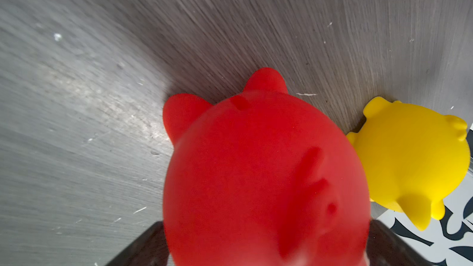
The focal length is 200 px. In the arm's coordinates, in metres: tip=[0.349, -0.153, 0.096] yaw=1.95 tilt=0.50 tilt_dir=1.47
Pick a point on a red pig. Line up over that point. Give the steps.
Red pig: at (266, 197)
Spot straight below the gripper: (215, 123)
Gap right in the picture ≈ 0.001 m
Gap up in the picture ≈ 0.034 m, after correcting for the viewing angle (in raw pixels, the point is below the landing spot)
Picture right, in the arm's axes = (cos(yaw), sin(yaw)) = (cos(1.95), sin(1.95)) = (-0.370, 0.929)
Picture up, in the arm's axes = (-sin(yaw), cos(yaw)) = (-0.929, -0.370)
Move = gap right × picture right + gap up × picture up = 0.001 × (-0.370, 0.929) + 0.034 × (-0.929, -0.370) = (-0.032, -0.012) m
New position = tip + move = (0.349, -0.153) + (-0.032, -0.012) = (0.317, -0.165) m
Distance to move = √((-0.032)² + (-0.012)²) = 0.034 m
Lined up before the move (within 0.02 m)? 0.034 ≥ 0.02, so no
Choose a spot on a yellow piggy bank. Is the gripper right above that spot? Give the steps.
Yellow piggy bank: at (410, 143)
Spot straight below the gripper: (215, 123)
Gap right in the picture ≈ 0.164 m
Gap up in the picture ≈ -0.040 m
Picture right, in the arm's axes = (cos(yaw), sin(yaw)) = (cos(1.95), sin(1.95)) = (-0.370, 0.929)
Picture up, in the arm's axes = (-sin(yaw), cos(yaw)) = (-0.929, -0.370)
Move = gap right × picture right + gap up × picture up = 0.164 × (-0.370, 0.929) + (-0.040) × (-0.929, -0.370) = (-0.024, 0.167) m
New position = tip + move = (0.349, -0.153) + (-0.024, 0.167) = (0.325, 0.014) m
Distance to move = √((-0.024)² + 0.167²) = 0.169 m
Lined up (within 0.02 m)? 0.169 ≥ 0.02, so no
